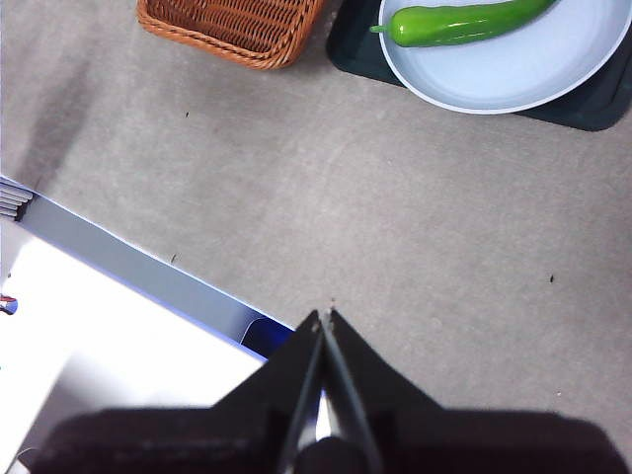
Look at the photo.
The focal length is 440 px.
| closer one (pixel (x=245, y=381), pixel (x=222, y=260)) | Pixel (x=245, y=381). |
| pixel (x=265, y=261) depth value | 42 centimetres. |
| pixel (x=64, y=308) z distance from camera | 49 centimetres. |
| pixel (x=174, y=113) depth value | 49 centimetres. |
